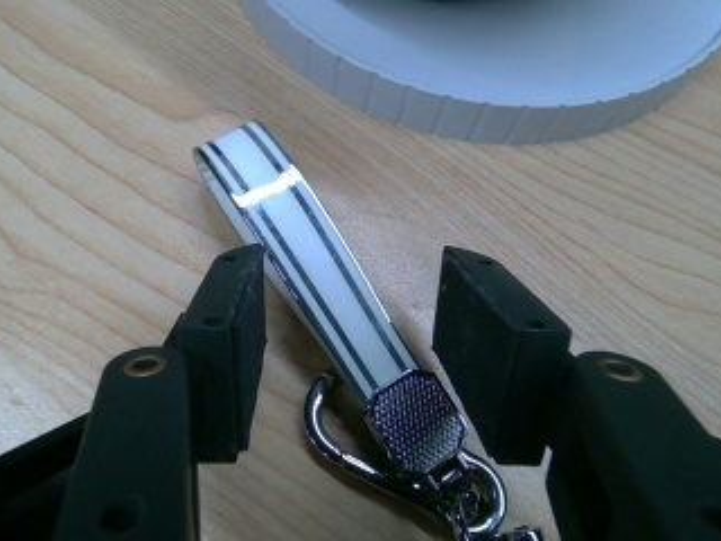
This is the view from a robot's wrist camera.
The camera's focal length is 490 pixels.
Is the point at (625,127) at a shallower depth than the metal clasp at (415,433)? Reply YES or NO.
NO
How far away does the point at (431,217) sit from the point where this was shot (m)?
~0.131 m
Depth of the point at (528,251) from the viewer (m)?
~0.131 m
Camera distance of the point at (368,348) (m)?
~0.104 m
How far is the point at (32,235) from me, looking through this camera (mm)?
~116 mm
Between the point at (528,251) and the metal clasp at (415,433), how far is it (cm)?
~5.9 cm
